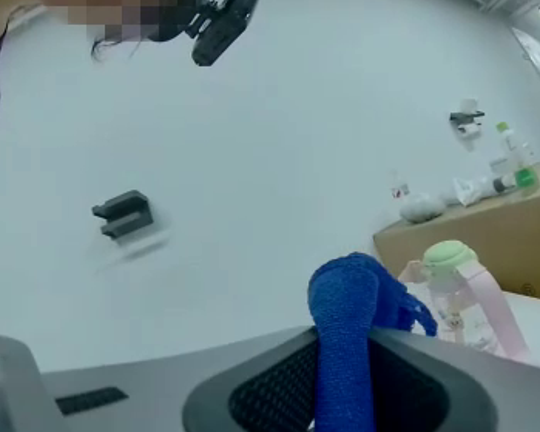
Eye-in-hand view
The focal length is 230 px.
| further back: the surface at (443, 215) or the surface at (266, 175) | the surface at (266, 175) |
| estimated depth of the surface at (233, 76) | 39.1 in |
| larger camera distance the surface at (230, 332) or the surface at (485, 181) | the surface at (230, 332) |
